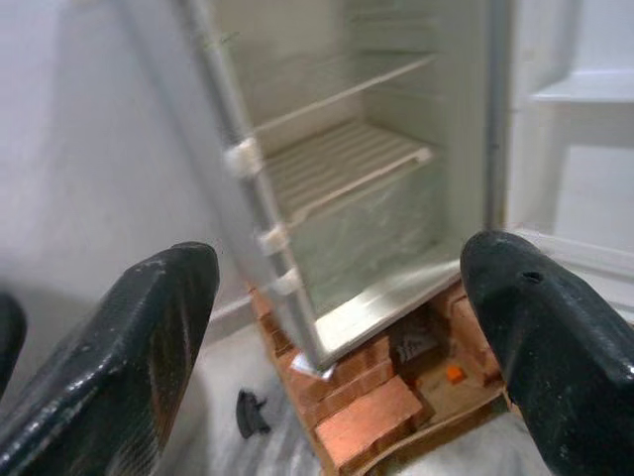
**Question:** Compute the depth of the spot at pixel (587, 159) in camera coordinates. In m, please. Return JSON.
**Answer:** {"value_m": 0.569}

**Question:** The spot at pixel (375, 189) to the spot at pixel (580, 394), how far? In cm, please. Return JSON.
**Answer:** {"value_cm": 68.1}

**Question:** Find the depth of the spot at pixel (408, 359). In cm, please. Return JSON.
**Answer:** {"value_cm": 94.9}

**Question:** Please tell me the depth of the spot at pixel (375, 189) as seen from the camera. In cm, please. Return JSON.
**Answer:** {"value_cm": 73.1}

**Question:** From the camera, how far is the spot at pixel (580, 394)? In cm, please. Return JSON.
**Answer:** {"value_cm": 6.1}

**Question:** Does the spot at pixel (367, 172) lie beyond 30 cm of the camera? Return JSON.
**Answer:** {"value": true}

